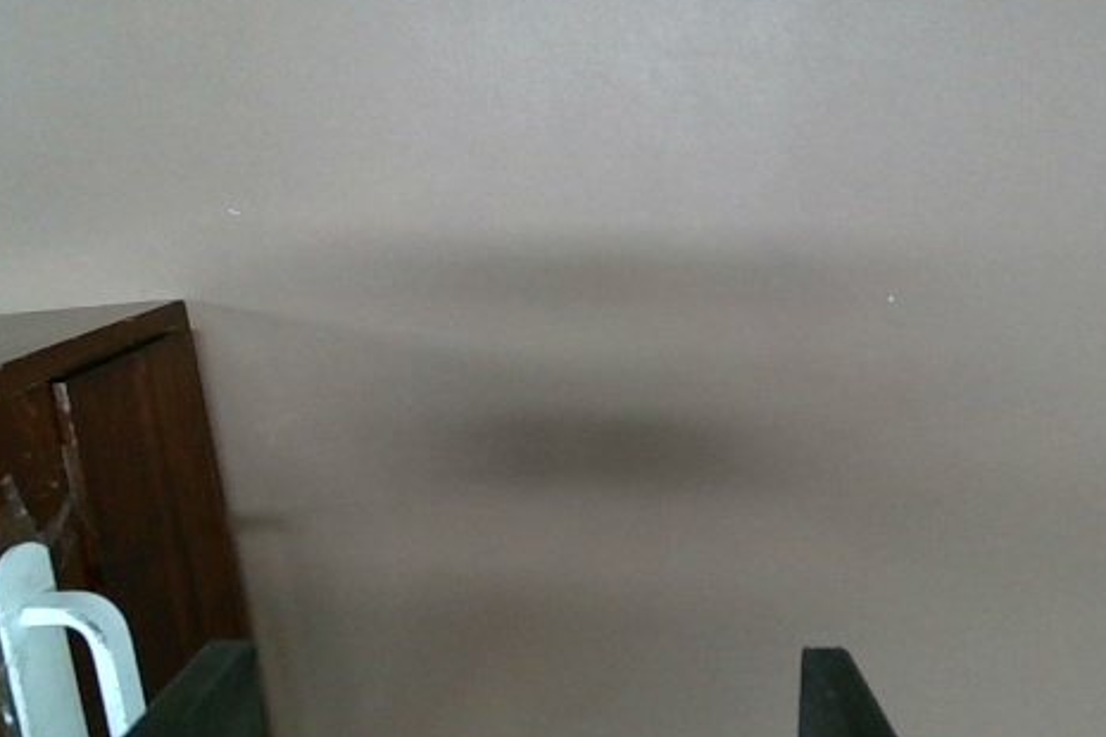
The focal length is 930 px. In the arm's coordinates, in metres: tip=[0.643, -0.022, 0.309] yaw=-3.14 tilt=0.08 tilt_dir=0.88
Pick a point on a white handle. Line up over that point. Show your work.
White handle: at (60, 673)
Going straight down, the gripper lands at: (595, 283)
Error right in the picture ≈ -0.199 m
Error up in the picture ≈ -0.122 m
Picture right, in the arm's axes = (cos(yaw), sin(yaw)) = (cos(-3.14), sin(-3.14)) = (-1.000, -0.002)
Picture up, in the arm's axes = (-sin(yaw), cos(yaw)) = (0.002, -1.000)
Move = error right × picture right + error up × picture up = -0.199 × (-1.000, -0.002) + (-0.122) × (0.002, -1.000) = (0.199, 0.122) m
New position = tip + move = (0.643, -0.022) + (0.199, 0.122) = (0.842, 0.100) m
Length of the move = √(0.199² + 0.122²) = 0.233 m
Lined up already (within 0.02 m)? 0.233 ≥ 0.02, so no
